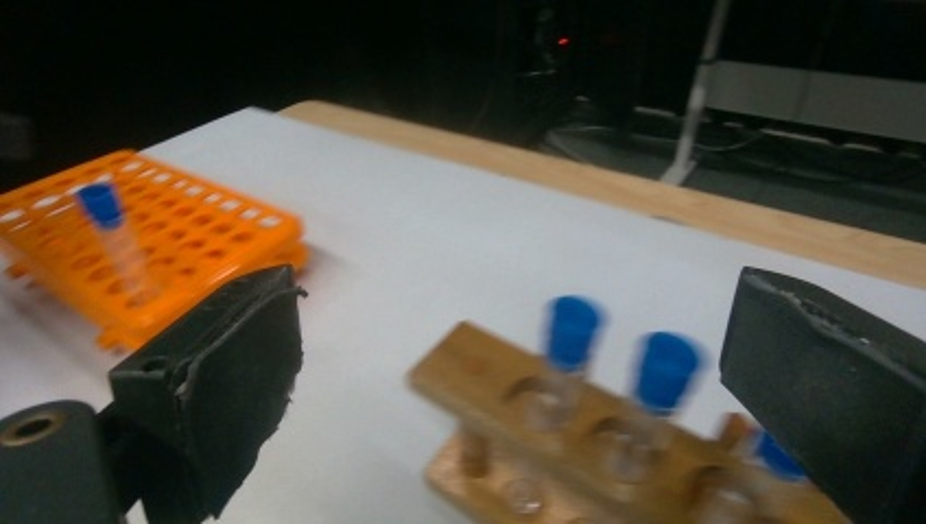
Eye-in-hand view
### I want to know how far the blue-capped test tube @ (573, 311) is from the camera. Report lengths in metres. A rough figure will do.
0.14 metres

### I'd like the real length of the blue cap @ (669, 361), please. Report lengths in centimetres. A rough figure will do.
2 centimetres

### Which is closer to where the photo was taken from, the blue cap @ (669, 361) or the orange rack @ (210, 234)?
The blue cap

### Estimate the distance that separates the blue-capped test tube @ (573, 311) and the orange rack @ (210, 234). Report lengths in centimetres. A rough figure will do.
27 centimetres

